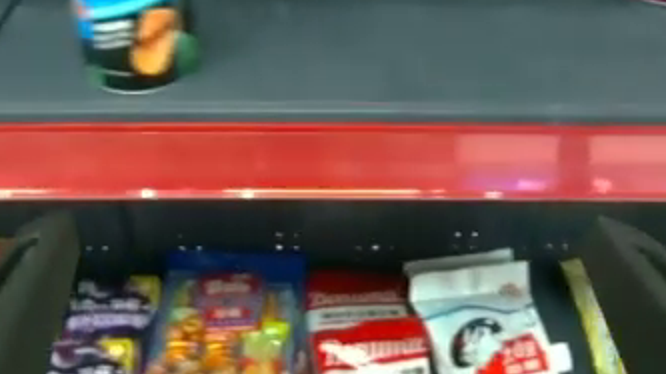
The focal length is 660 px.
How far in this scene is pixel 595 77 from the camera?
0.398 meters

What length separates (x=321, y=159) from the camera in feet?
1.147

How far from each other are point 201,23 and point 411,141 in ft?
0.575

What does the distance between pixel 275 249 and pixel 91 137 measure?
0.486m

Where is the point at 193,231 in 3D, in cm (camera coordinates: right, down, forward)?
(-17.2, 5.4, 78.4)

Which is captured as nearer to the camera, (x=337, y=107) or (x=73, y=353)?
(x=337, y=107)

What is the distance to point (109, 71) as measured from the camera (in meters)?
0.354

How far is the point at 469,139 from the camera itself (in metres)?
0.354

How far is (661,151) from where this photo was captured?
0.365 metres

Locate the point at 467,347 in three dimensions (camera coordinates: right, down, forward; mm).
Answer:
(141, 171, 695)

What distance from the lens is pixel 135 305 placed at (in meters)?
0.739

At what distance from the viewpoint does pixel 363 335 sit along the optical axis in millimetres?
704

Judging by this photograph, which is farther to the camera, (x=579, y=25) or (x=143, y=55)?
(x=579, y=25)

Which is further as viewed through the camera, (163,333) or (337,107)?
(163,333)

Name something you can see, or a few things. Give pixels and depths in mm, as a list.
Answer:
- dark metal shelf [449, 163]: 356 mm

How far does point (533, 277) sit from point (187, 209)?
443 mm

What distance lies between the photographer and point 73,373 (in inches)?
26.36

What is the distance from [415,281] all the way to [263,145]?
429 mm
